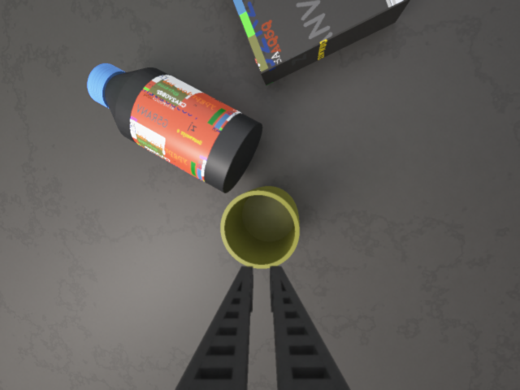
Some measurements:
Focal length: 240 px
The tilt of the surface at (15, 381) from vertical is 90 deg.
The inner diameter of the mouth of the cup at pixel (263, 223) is 4.7 cm.
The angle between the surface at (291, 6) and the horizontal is 0 deg.
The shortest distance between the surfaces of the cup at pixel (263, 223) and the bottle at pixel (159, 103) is 0.9 cm.
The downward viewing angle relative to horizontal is 78 deg.
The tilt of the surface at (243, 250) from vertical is 1 deg.
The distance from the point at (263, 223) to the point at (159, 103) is 11.6 cm.
